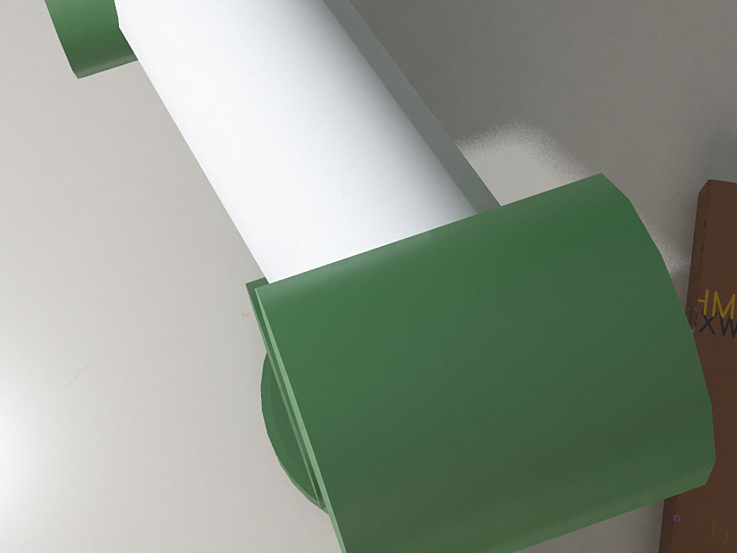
depth to the surface at x=715, y=319 ... 633 millimeters.
sensor-to-surface at x=539, y=284 distance ... 354 millimeters.
depth separation the surface at x=577, y=355 to the surface at x=414, y=81 ... 328 millimeters.
camera-to-surface at x=715, y=334 distance ... 631 millimeters.
distant one of the surface at x=571, y=355, the surface at x=301, y=491 ... The surface at x=301, y=491.
